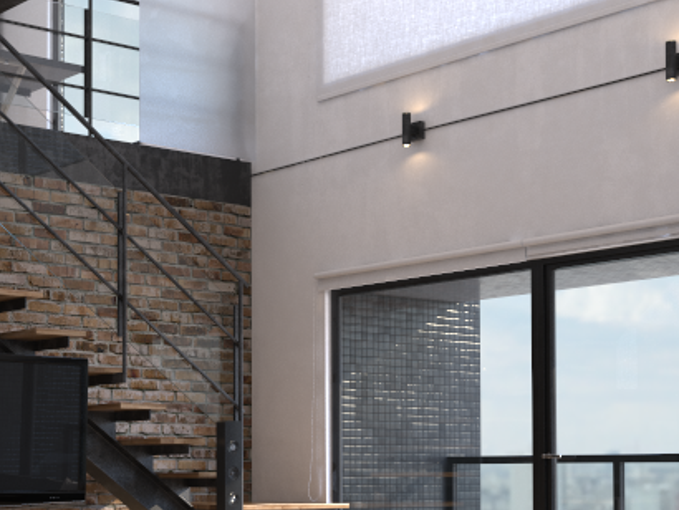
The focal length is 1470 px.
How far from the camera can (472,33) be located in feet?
27.6

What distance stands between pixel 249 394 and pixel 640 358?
288 cm

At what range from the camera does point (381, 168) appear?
8850mm

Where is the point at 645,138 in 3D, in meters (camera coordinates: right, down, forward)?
(1.48, -0.55, 7.54)

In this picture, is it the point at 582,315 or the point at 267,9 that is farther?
the point at 267,9

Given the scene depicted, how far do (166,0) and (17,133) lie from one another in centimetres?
222

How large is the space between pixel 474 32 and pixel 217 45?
190 centimetres

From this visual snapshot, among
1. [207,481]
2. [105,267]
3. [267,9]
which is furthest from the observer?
[267,9]

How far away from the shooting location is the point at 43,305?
27.9ft

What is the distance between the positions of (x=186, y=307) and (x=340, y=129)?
174cm

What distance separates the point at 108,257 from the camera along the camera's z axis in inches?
303

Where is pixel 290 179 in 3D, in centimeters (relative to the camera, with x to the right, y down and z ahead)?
(-31, -47, 944)

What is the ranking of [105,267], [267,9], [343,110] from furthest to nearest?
[267,9]
[343,110]
[105,267]

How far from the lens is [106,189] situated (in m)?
7.73

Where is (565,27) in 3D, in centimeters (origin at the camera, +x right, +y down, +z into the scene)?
(114, -115, 796)

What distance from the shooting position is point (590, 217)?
7721 mm

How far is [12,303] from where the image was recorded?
7.49 metres

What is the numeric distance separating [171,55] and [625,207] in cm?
316

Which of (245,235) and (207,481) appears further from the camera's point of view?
(245,235)

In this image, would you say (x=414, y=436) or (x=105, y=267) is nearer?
(x=105, y=267)

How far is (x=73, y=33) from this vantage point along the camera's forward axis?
897 centimetres

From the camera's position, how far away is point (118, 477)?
816 cm

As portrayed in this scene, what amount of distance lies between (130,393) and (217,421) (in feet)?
3.41
